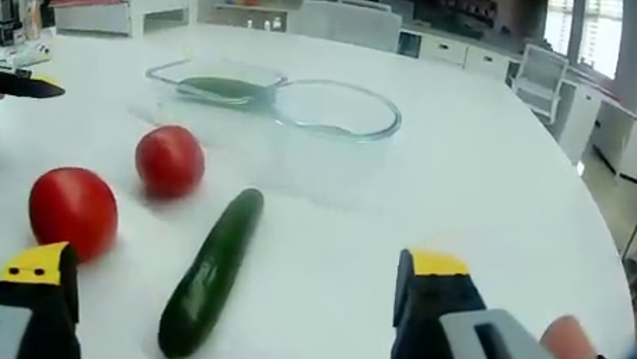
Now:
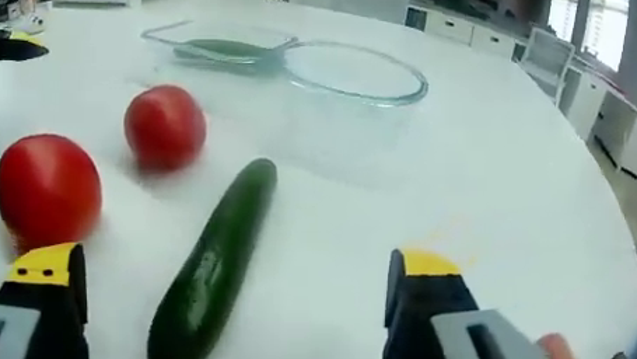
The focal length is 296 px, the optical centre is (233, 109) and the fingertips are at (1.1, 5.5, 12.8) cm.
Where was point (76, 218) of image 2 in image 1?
[97, 238]
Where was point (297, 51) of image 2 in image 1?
[287, 89]
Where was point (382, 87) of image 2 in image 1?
[361, 123]
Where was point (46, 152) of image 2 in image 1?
[73, 183]
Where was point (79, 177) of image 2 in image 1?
[100, 204]
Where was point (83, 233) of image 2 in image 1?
[102, 250]
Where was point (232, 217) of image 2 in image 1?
[224, 237]
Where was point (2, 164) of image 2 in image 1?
[34, 192]
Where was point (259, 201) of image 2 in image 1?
[247, 226]
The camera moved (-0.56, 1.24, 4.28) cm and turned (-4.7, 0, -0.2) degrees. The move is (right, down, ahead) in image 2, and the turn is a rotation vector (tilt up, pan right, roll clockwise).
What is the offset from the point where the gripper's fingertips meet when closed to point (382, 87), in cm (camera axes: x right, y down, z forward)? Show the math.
Match in image 1: (361, 123)
Lens distortion: too large to triangulate
Depth by eye ≈ 32.1 cm
Right of the camera ≈ 17.8 cm
Down from the camera ≈ -2.6 cm
Offset = (right, down, depth) - fingertips = (17.8, -2.6, 32.1) - (1.1, 5.5, 12.8) = (16.7, -8.1, 19.3) cm
Between the fingers? no
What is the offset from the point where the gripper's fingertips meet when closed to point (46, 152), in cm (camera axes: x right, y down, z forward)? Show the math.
Match in image 1: (73, 183)
Lens distortion: too large to triangulate
Depth by eye ≈ 14.6 cm
Right of the camera ≈ -10.9 cm
Down from the camera ≈ 2.5 cm
Offset = (right, down, depth) - fingertips = (-10.9, 2.5, 14.6) - (1.1, 5.5, 12.8) = (-12.0, -3.0, 1.8) cm
Between the fingers? no
